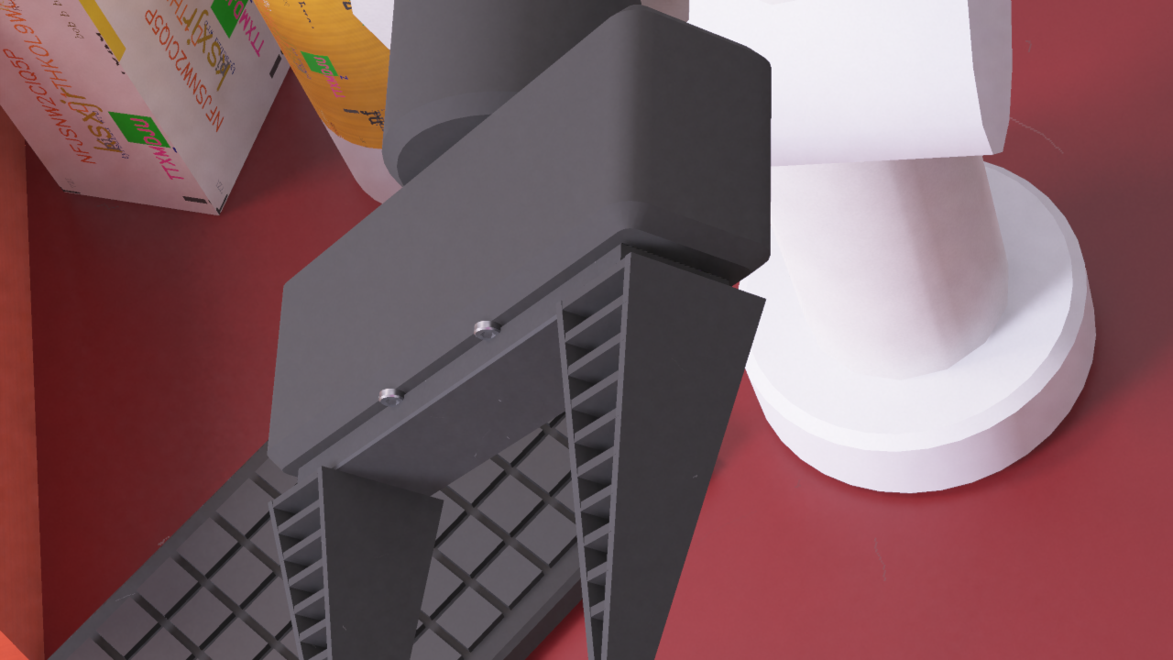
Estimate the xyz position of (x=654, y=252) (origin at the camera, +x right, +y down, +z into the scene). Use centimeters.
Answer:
(1.1, -1.3, 43.9)

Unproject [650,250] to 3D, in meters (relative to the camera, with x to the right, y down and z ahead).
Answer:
(0.010, -0.013, 0.439)

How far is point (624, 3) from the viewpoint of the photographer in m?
0.51

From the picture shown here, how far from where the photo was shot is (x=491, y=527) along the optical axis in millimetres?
890

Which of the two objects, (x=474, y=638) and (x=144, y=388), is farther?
(x=144, y=388)

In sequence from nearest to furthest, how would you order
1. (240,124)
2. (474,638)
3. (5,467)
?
(474,638), (5,467), (240,124)

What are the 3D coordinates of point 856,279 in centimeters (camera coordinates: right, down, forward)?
(8.2, -1.5, 80.9)

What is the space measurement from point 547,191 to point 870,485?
436 mm

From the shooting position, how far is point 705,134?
0.44 m

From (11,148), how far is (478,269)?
2.022 feet

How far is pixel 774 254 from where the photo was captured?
89.4cm

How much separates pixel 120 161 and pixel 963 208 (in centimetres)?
35.1

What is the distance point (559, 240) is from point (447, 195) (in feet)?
0.16

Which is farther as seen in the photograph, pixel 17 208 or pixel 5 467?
pixel 17 208

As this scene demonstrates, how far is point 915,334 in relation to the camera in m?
0.83

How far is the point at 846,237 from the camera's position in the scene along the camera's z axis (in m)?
0.79

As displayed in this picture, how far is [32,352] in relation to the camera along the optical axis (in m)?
1.00

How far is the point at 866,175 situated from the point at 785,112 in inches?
1.90

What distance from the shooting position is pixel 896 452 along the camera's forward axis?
846 mm

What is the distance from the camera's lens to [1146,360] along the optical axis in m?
0.88

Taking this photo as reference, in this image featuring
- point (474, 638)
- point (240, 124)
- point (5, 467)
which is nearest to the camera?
point (474, 638)

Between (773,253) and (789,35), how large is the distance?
18.7 centimetres
